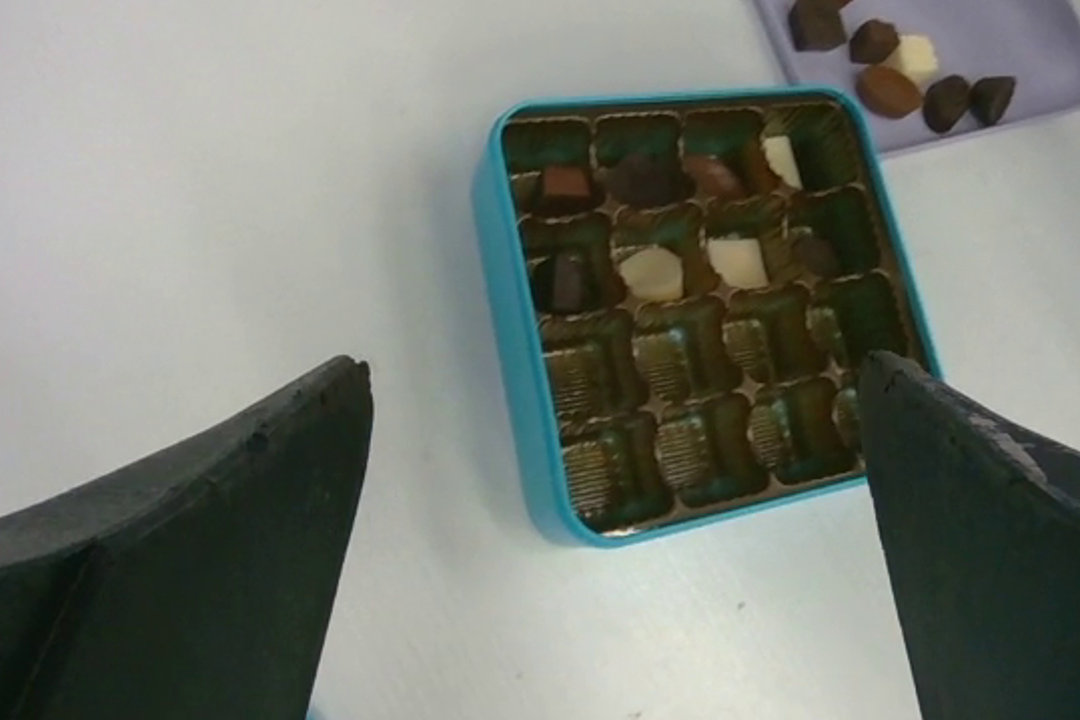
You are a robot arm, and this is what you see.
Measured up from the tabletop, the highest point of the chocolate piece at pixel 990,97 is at 2.5 centimetres.
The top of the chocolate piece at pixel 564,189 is 3.6 centimetres above the tabletop.
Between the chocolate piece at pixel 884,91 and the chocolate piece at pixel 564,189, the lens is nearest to the chocolate piece at pixel 564,189.
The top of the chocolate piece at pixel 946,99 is 1.7 centimetres above the tabletop.
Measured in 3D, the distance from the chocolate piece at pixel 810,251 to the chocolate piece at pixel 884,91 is 11.6 centimetres.
